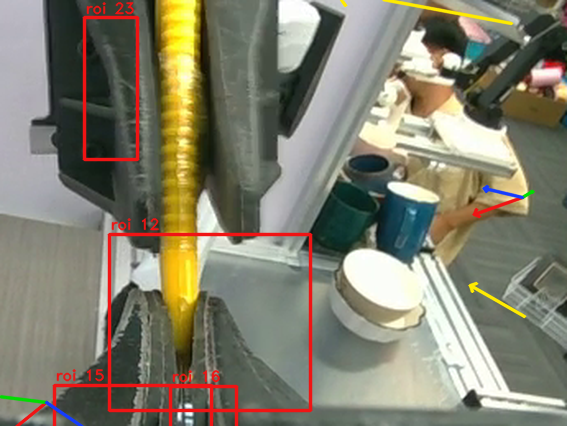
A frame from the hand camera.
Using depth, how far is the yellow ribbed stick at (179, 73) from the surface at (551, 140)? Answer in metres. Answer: 4.792
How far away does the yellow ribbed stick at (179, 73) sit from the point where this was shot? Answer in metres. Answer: 0.145
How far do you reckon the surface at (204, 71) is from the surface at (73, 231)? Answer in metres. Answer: 0.792
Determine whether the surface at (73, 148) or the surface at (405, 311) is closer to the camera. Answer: surface at (73, 148)
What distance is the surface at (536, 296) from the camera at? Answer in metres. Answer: 2.741
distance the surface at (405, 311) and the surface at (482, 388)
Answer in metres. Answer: 0.146
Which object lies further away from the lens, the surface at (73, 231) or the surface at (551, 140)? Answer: surface at (551, 140)
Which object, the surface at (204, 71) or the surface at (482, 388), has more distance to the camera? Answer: surface at (482, 388)
